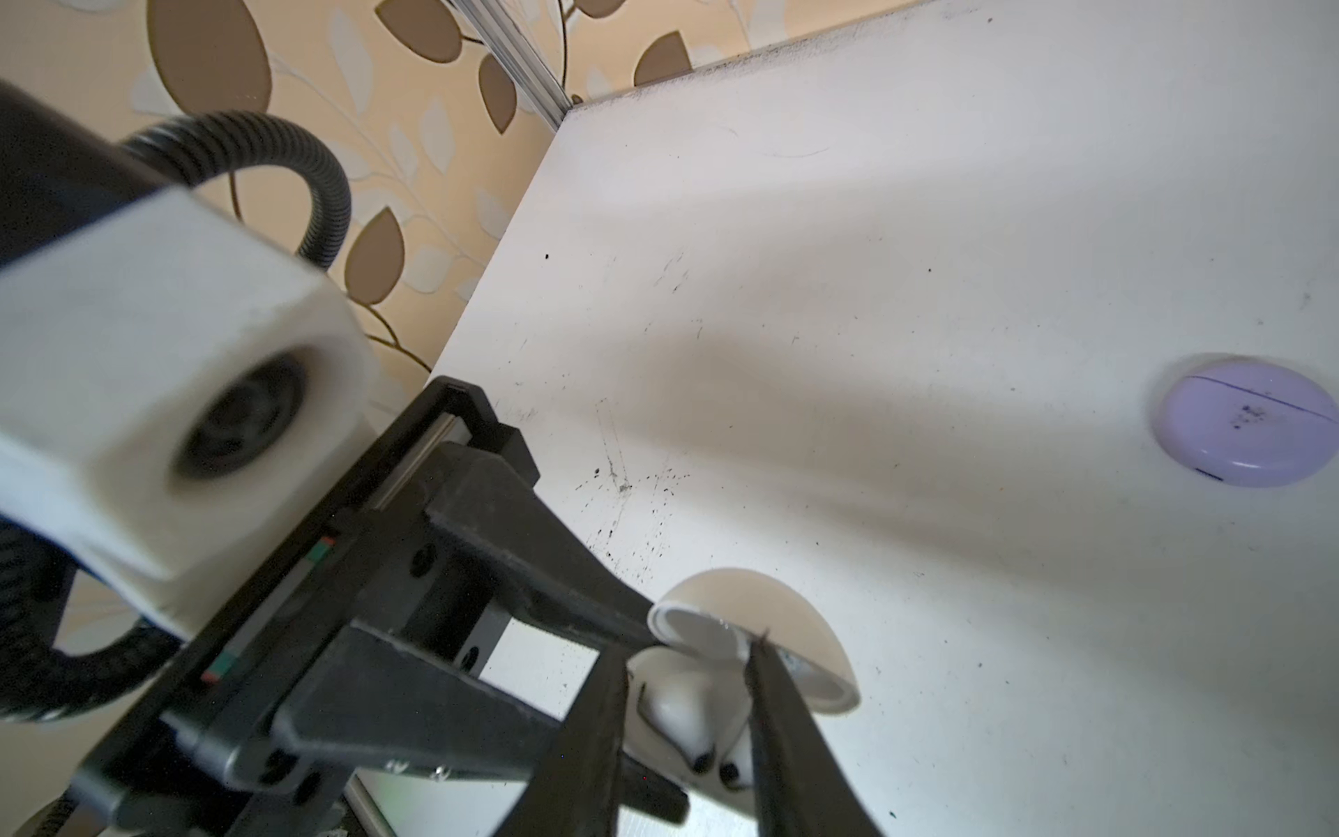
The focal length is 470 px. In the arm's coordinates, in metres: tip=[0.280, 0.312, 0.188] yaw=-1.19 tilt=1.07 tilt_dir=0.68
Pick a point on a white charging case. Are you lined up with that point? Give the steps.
White charging case: pixel (804, 623)
Spot straight below the gripper: (692, 674)
Offset right in the image ≈ 0.022 m
Offset up in the image ≈ 0.009 m
Image right, in the arm's axes = (cos(yaw), sin(yaw)) = (cos(-1.19), sin(-1.19)) = (0.372, -0.928)
Image up, in the arm's axes = (-sin(yaw), cos(yaw)) = (0.928, 0.372)
Move = offset right × image right + offset up × image up = 0.022 × (0.372, -0.928) + 0.009 × (0.928, 0.372) = (0.017, -0.017) m
Target = tip + move = (0.280, 0.312) + (0.017, -0.017) = (0.297, 0.295) m
Distance to move = √(0.017² + (-0.017)²) = 0.024 m
Lined up (within 0.02 m)? 0.024 ≥ 0.02, so no
